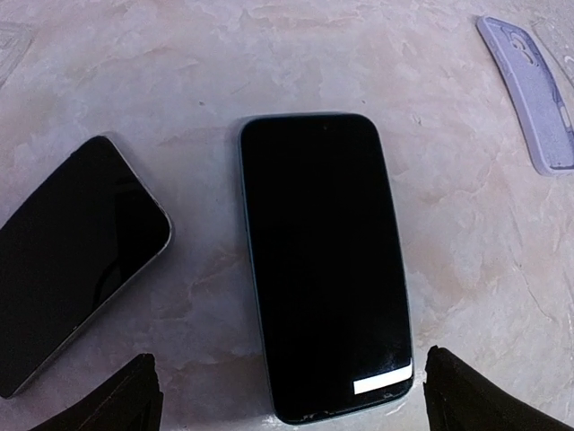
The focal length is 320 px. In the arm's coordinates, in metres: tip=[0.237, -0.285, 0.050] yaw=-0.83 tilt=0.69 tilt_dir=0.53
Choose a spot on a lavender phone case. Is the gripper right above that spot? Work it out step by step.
Lavender phone case: at (536, 99)
Where the gripper would land: (277, 351)
Offset right in the image ≈ 0.223 m
Offset up in the image ≈ 0.166 m
Image right, in the arm's axes = (cos(yaw), sin(yaw)) = (cos(-0.83), sin(-0.83)) = (0.675, -0.738)
Image up, in the arm's axes = (-sin(yaw), cos(yaw)) = (0.738, 0.675)
Move = offset right × image right + offset up × image up = 0.223 × (0.675, -0.738) + 0.166 × (0.738, 0.675) = (0.273, -0.053) m
Target = tip + move = (0.237, -0.285) + (0.273, -0.053) = (0.510, -0.338) m
Length of the move = √(0.273² + (-0.053)²) = 0.278 m
Lined up (within 0.02 m)? 0.278 ≥ 0.02, so no
